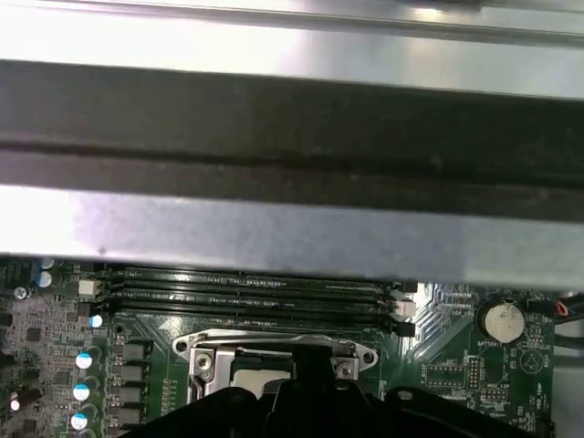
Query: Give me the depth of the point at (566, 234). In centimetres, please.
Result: The camera is 11.2 centimetres from the point at (566, 234).
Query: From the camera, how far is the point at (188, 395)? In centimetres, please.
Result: The point at (188, 395) sits about 17.6 centimetres away.
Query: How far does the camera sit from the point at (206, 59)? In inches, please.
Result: 8.4 inches.
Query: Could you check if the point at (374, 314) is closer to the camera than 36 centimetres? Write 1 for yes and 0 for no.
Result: 1
